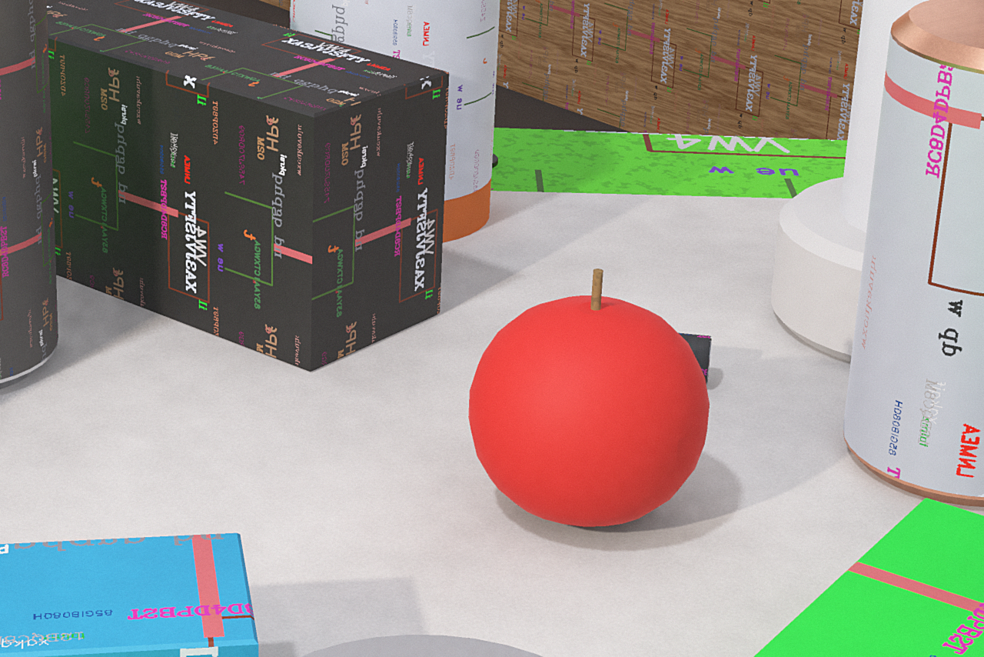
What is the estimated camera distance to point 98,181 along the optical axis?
67.6 centimetres

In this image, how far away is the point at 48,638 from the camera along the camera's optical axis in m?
0.440

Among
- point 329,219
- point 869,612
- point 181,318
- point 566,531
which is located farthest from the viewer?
point 181,318

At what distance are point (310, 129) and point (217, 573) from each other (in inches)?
7.19

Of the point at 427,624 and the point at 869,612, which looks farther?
the point at 427,624

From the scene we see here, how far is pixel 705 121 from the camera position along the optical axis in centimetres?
373.9

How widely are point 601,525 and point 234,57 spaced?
7.70 inches

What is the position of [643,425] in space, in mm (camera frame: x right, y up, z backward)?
(36, -23, -536)

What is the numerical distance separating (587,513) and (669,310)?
0.164 metres

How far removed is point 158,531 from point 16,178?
0.369 feet

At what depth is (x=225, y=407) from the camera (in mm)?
620

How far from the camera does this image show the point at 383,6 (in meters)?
0.706

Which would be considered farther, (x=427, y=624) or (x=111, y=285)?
(x=111, y=285)

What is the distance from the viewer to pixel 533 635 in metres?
0.516

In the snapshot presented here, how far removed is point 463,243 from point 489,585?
227 millimetres

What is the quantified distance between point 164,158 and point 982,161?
242mm

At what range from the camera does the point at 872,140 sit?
66.1 centimetres

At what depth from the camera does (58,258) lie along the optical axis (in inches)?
27.52

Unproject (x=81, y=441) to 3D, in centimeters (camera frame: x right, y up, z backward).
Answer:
(-11.0, -3.0, -59.7)

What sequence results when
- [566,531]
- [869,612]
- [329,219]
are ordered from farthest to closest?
[329,219] > [566,531] > [869,612]

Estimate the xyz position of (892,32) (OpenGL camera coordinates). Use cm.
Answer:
(10.2, 7.5, -56.6)

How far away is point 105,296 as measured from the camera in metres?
0.689
